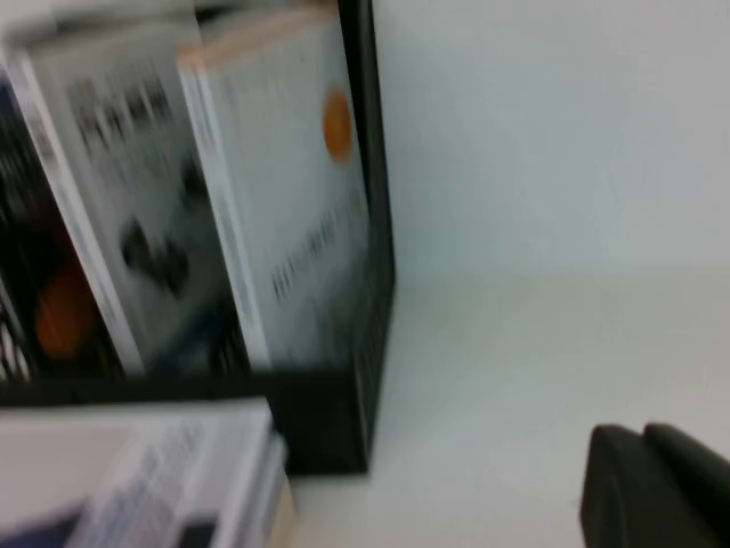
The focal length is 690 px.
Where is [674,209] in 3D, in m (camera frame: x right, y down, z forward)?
(0.270, -0.069, 0.606)

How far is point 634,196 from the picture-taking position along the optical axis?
0.604m

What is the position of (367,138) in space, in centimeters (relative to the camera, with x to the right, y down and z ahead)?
(0.4, -11.8, 54.6)

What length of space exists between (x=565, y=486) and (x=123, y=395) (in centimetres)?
27.0

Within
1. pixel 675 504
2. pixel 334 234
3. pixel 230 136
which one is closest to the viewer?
pixel 675 504

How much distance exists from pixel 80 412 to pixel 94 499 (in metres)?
0.082

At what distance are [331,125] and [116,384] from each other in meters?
0.228

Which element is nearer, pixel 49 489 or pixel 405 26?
pixel 49 489

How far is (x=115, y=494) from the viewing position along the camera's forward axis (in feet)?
1.128

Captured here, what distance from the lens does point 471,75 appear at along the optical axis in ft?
1.852

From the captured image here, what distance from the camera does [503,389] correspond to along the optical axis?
0.510 m

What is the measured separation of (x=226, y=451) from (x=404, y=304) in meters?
0.294

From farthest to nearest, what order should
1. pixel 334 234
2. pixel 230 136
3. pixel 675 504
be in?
1. pixel 334 234
2. pixel 230 136
3. pixel 675 504

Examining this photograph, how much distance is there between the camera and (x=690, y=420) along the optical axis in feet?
1.517

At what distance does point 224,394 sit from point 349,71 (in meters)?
0.271

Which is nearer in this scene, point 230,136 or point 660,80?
point 230,136

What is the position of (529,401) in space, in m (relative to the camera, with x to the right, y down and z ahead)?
(0.119, 0.080, 0.496)

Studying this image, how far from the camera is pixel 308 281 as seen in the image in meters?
0.460

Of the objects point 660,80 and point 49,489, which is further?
point 660,80

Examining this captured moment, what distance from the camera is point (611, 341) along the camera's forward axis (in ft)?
1.785

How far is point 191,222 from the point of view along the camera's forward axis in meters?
0.493

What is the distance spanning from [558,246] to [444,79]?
18.7cm

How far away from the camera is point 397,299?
63.3 cm
